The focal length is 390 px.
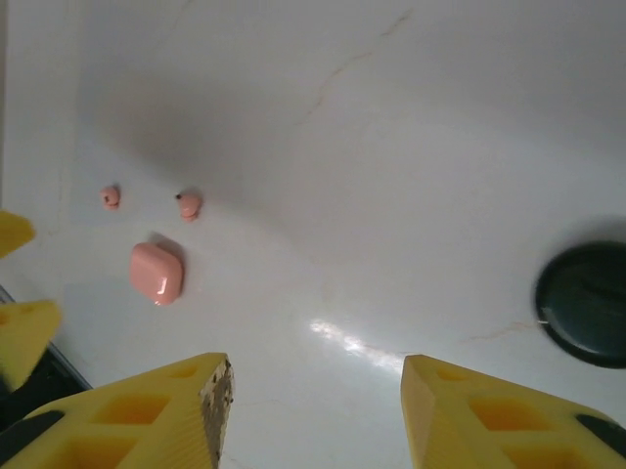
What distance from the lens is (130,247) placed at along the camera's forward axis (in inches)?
14.65

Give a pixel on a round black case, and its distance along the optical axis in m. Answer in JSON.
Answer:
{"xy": [584, 302], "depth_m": 0.150}

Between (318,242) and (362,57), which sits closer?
(362,57)

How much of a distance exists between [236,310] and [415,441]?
0.221m

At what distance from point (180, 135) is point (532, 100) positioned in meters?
0.255

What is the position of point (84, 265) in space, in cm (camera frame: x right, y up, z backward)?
(-25.7, -3.5, -43.3)

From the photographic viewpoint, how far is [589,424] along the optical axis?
2.37 inches

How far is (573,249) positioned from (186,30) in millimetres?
306

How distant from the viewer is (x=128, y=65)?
356 mm

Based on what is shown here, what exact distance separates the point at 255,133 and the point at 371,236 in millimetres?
112

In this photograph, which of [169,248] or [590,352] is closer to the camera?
[590,352]

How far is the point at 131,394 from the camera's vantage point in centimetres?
7.0

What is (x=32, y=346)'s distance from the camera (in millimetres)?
187

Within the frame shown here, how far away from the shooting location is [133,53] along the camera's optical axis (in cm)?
34.9

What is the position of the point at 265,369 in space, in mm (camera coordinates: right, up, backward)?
(-33, -98, -277)

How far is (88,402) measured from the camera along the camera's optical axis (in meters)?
0.066

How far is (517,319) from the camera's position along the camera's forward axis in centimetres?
17.9

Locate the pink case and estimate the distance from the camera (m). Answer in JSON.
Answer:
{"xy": [156, 272], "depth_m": 0.315}

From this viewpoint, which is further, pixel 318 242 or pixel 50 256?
pixel 50 256
